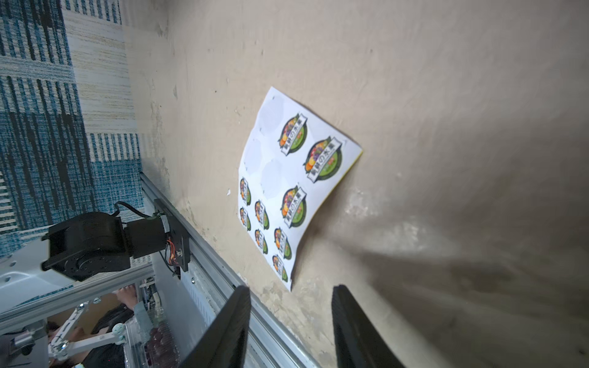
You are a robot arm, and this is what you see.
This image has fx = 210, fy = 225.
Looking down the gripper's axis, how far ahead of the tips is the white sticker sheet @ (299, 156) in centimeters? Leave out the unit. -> 5.0
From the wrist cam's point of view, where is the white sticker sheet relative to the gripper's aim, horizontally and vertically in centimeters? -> 0.4 to the right; 4.7 up
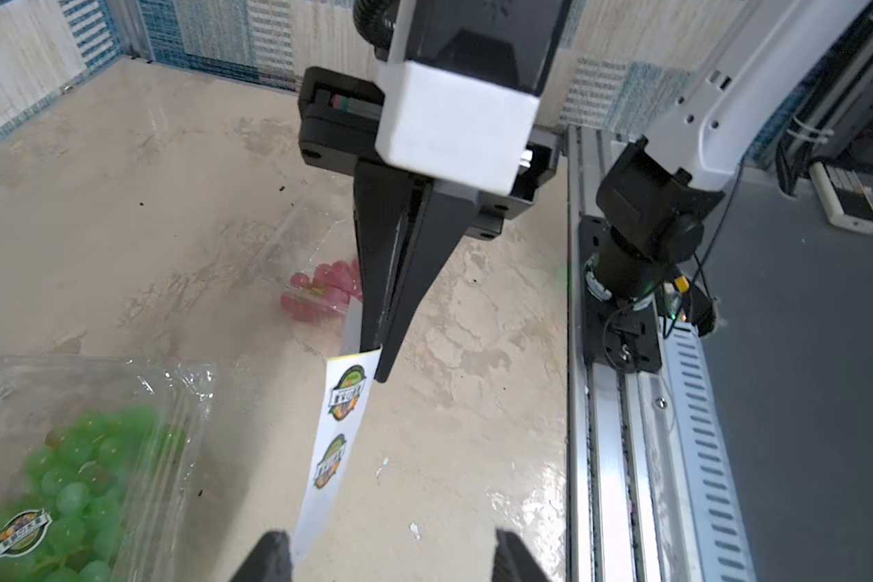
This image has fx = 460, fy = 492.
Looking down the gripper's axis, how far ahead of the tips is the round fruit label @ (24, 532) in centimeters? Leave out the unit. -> 11.7
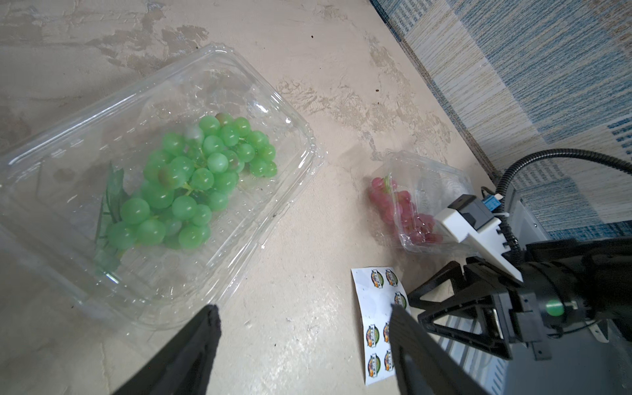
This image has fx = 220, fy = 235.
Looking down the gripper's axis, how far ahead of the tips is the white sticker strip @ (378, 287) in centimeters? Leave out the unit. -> 14.3
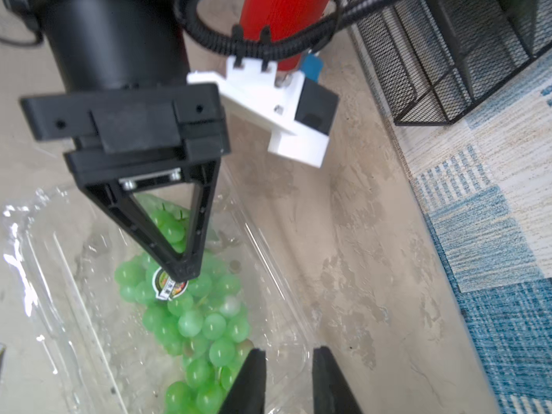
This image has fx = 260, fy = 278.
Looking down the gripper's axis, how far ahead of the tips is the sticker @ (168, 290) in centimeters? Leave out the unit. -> 9.8
